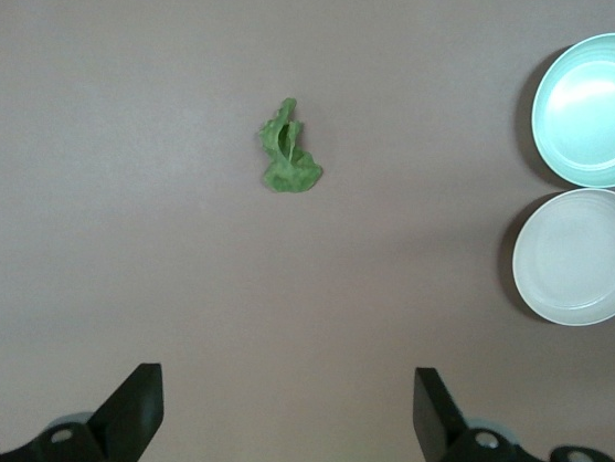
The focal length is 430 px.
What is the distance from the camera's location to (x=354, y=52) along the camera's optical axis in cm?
56.6

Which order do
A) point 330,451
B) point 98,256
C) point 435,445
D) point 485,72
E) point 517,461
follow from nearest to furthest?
point 517,461 < point 435,445 < point 485,72 < point 98,256 < point 330,451

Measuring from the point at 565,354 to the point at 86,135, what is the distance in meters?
0.766

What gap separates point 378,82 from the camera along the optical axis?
573mm

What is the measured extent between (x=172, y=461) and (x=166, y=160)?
1.547 feet

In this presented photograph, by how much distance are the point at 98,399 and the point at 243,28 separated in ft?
1.933

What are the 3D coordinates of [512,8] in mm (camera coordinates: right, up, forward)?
(271, 294, 552)

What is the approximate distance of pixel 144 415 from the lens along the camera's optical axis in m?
0.139

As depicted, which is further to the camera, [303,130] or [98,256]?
[98,256]

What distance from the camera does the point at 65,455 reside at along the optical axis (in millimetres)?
102

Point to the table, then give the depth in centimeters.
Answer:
(287, 399), 65.9 centimeters

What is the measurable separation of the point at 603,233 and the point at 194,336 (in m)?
0.611

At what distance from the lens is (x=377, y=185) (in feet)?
1.959

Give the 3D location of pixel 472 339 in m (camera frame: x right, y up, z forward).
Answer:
(0.246, -0.163, 0.635)

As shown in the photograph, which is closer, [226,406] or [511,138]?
[511,138]

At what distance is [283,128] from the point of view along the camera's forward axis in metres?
0.563

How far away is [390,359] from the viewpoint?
2.111 ft

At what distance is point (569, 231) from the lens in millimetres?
596
